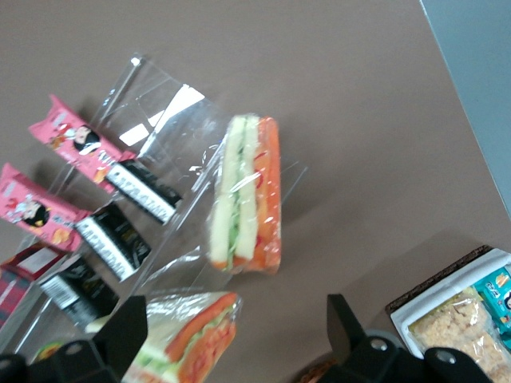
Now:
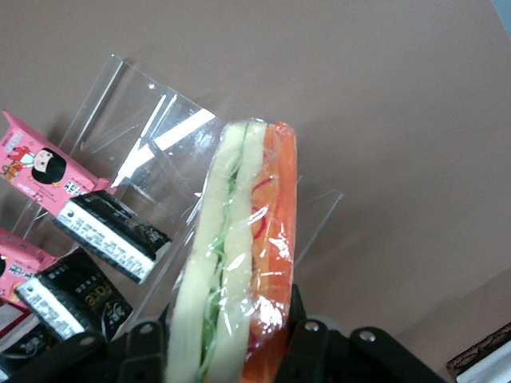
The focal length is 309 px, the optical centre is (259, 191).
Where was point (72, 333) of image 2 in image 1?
[114, 258]
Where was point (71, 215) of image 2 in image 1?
[117, 174]
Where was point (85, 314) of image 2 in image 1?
[123, 246]
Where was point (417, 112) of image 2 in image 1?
[372, 110]
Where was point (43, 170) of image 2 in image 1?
[82, 142]
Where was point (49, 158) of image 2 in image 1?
[88, 133]
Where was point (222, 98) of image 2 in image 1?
[221, 91]
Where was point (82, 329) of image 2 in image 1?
[121, 256]
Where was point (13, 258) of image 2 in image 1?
[56, 209]
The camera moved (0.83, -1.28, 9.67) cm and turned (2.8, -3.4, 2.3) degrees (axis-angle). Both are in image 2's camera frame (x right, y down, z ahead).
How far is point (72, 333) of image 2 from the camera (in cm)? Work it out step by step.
In image 1: (114, 258)
Lens distortion: small
Corrected for the turn = (114, 258) rotated by (-2.8, 3.4, -2.3) degrees = (137, 277)
Disparity in x = 137 - 72 = 65 px
Pixels from centre = 137 - 259 = -122 px
Depth = (focal length * move right - pixels from centre * move ahead) / disparity = (309 * 0.83 - (-122) * 9.67) / 65 = (256.47 - (-1179.74)) / 65 = 1436.21 / 65 = 22.1 cm
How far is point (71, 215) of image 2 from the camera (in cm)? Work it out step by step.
In image 1: (117, 174)
Lens distortion: small
Corrected for the turn = (117, 174) rotated by (-2.8, 3.4, -2.3) degrees = (139, 195)
Disparity in x = 139 - 71 = 68 px
Pixels from centre = 139 - 259 = -120 px
Depth = (focal length * move right - pixels from centre * move ahead) / disparity = (309 * 0.83 - (-120) * 9.67) / 68 = (256.47 - (-1160.4)) / 68 = 1416.87 / 68 = 20.8 cm
